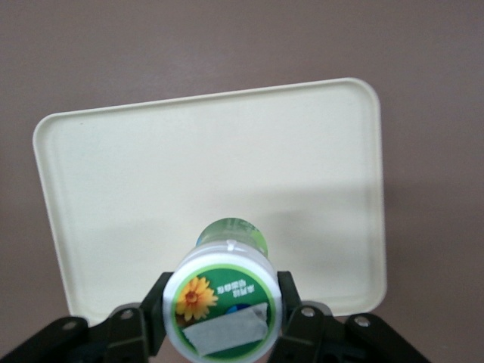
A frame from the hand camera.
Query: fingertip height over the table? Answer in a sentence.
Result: The tips are 0.187 metres up.
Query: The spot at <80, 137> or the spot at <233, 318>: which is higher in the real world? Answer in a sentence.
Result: It's the spot at <233, 318>.
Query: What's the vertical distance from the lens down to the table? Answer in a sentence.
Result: It's 0.332 metres up.
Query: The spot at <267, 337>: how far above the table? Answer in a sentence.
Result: It's 0.216 metres up.
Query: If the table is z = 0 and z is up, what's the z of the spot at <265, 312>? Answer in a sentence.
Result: Its height is 0.216 metres.
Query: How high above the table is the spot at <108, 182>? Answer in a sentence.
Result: It's 0.000 metres up.
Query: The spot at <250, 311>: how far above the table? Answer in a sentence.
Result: It's 0.216 metres up.
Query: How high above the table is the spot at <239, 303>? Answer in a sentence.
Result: Its height is 0.215 metres.
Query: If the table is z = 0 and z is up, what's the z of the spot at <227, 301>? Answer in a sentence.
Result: It's 0.215 metres up.
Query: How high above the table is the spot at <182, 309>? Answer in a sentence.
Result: Its height is 0.218 metres.
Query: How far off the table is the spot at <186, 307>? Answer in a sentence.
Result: It's 0.217 metres up.
